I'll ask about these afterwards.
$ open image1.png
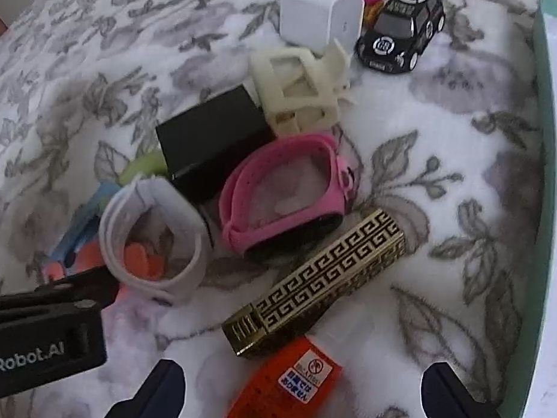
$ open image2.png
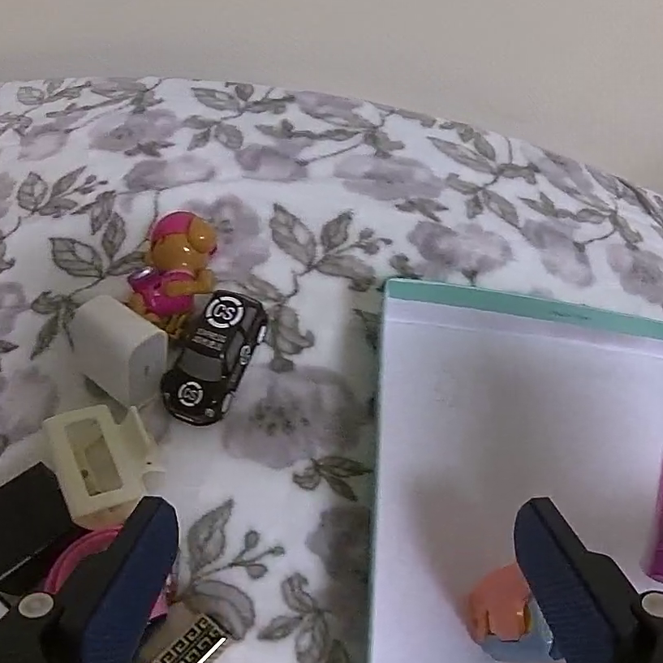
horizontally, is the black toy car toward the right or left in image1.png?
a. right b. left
a.
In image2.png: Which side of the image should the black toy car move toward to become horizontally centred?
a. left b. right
b.
